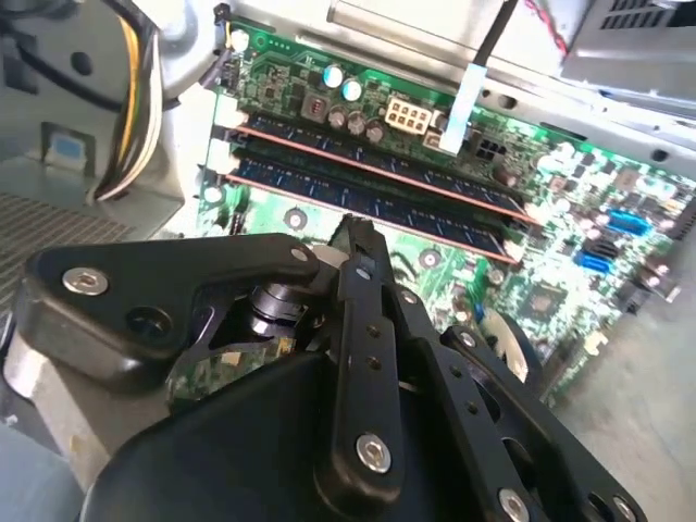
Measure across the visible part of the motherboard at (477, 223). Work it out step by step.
True size ≈ 24.7 cm
Opposite edges: (215, 119), (670, 301)
Apparent size = √((670 - 215)² + (301 - 119)²) = 490 px
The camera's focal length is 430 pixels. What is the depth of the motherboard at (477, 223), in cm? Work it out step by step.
Depth = focal length · true size / apparent size = 430 · 24.7 / 490 = 21.7 cm
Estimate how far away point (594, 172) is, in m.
0.209
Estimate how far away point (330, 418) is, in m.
0.067
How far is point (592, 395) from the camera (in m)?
0.255
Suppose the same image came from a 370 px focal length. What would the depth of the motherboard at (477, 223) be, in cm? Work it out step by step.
Depth = focal length · true size / apparent size = 370 · 24.7 / 490 = 18.7 cm
